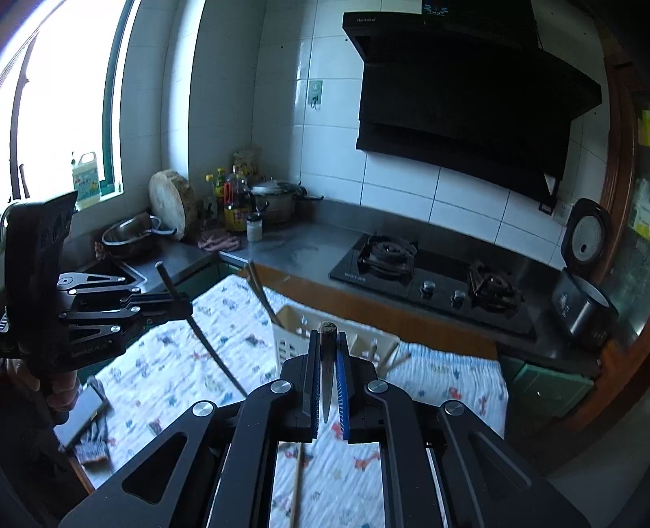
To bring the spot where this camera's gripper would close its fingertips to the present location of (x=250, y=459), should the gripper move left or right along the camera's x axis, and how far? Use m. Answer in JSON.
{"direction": "left", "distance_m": 0.019}

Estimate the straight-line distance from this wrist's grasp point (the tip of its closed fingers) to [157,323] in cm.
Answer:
13.0

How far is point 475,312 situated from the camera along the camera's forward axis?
0.69 meters

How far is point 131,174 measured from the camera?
84.7 centimetres

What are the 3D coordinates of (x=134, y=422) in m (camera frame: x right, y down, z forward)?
(-0.338, 0.260, 0.292)

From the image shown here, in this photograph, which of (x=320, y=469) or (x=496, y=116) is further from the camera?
(x=496, y=116)

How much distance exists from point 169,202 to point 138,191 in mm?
318

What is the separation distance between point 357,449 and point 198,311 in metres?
0.49

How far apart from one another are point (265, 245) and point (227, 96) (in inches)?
31.19

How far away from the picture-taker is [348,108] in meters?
0.94

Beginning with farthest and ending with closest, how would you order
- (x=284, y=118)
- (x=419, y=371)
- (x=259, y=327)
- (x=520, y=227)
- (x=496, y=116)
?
1. (x=284, y=118)
2. (x=520, y=227)
3. (x=496, y=116)
4. (x=259, y=327)
5. (x=419, y=371)

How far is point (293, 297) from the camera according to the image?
673mm

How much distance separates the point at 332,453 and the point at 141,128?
1394 millimetres

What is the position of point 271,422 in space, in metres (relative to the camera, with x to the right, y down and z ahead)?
(-0.015, 0.042, 0.062)

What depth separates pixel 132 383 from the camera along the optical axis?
0.36 meters

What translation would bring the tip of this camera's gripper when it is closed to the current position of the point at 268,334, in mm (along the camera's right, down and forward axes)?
(-124, 93, 411)

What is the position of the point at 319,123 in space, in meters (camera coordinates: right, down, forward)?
(-0.020, -0.723, 1.025)

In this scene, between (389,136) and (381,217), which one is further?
(381,217)

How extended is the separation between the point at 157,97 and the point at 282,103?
0.66 m

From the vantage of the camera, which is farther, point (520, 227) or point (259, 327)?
point (520, 227)

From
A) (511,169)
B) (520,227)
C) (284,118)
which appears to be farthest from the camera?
(284,118)

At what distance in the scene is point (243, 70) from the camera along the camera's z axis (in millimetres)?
908

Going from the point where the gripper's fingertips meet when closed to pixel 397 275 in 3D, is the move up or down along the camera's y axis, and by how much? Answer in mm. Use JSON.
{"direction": "up", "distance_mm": 39}

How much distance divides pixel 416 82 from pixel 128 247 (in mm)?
1268

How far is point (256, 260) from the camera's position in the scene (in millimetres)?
852

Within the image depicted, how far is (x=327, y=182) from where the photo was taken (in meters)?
1.15

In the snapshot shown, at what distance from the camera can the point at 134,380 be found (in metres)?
0.37
